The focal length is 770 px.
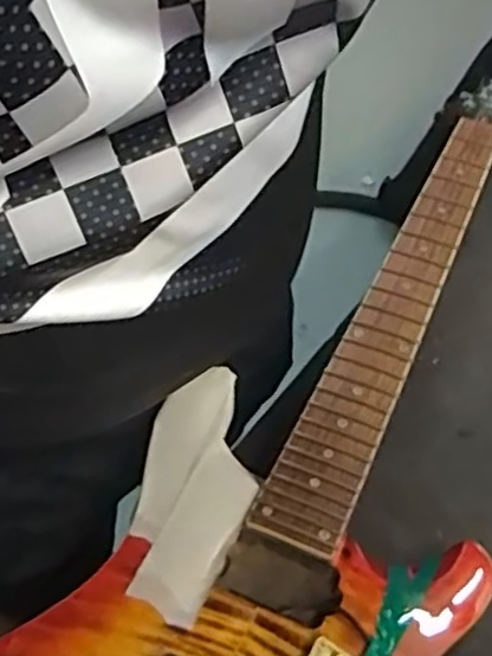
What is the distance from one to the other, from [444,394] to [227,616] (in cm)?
25.8

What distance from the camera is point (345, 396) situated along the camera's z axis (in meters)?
0.535

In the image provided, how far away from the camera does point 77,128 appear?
230mm

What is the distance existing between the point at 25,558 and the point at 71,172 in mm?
403

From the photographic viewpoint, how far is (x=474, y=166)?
27.90 inches

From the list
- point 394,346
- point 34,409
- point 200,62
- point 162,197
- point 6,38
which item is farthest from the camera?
point 394,346

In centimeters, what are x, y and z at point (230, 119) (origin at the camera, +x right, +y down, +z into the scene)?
(-0.5, -7.1, 26.7)

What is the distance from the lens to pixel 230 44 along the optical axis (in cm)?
24.6

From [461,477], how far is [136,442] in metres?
0.234

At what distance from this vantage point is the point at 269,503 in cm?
48.0

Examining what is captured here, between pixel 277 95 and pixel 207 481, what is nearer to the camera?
pixel 277 95

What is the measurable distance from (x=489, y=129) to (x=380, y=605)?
1.594 ft

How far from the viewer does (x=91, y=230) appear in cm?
27.1

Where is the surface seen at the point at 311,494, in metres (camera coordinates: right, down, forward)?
(0.042, 0.106, 0.484)

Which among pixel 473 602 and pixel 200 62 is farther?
pixel 473 602

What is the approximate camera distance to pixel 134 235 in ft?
0.906

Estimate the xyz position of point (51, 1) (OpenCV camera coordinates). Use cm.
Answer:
(-5.0, -8.4, 20.4)

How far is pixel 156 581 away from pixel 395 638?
0.469ft

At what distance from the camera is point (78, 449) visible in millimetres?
516

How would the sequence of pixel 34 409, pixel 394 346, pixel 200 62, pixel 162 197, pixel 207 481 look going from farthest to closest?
pixel 394 346
pixel 207 481
pixel 34 409
pixel 162 197
pixel 200 62

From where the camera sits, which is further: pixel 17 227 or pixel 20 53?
pixel 17 227

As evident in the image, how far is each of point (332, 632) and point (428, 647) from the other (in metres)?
0.055

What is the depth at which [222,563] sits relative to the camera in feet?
1.523
